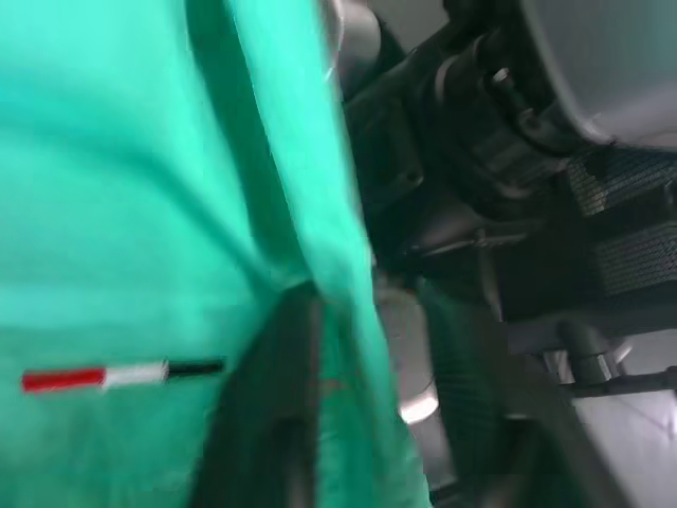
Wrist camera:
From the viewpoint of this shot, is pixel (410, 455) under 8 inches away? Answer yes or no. yes
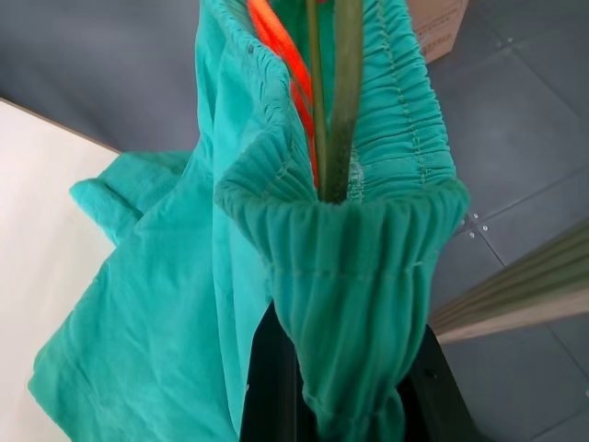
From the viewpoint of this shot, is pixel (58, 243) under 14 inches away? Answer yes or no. yes
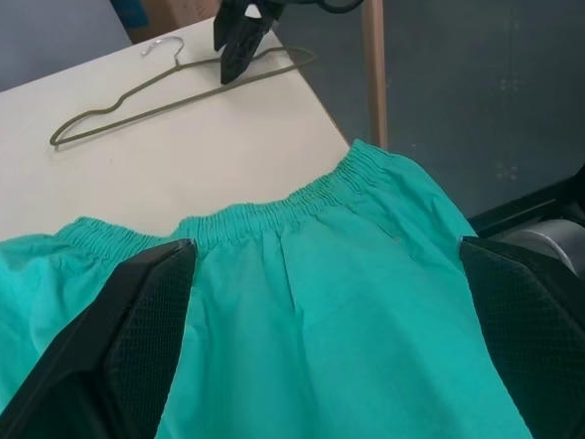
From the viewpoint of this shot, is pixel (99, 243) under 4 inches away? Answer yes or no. no
